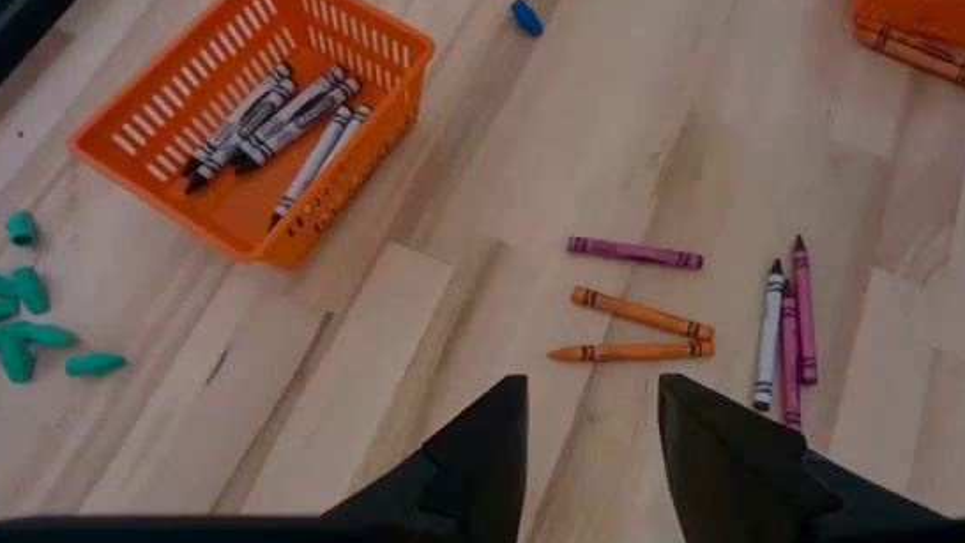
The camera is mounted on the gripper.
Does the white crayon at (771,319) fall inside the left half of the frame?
No.
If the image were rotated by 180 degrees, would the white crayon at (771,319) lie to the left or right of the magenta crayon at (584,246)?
Left.
